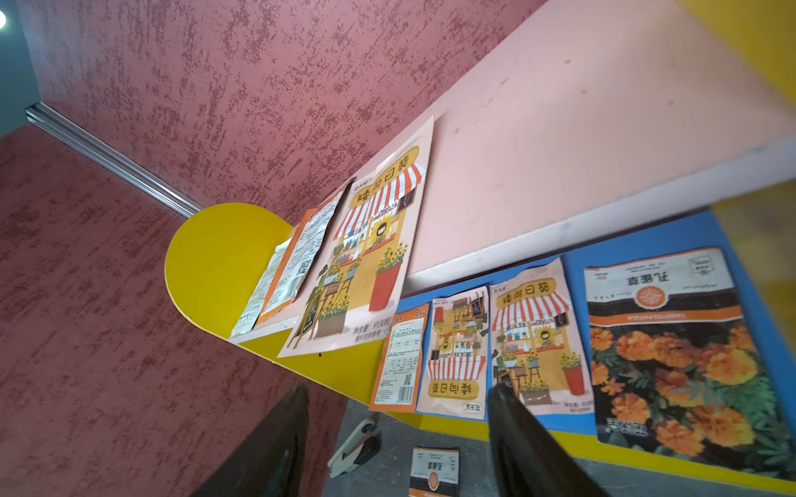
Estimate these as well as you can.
the blue board near column 695, row 232 left or right of hand = right
the blue board near column 695, row 232 distance along gripper axis (mm) = 196
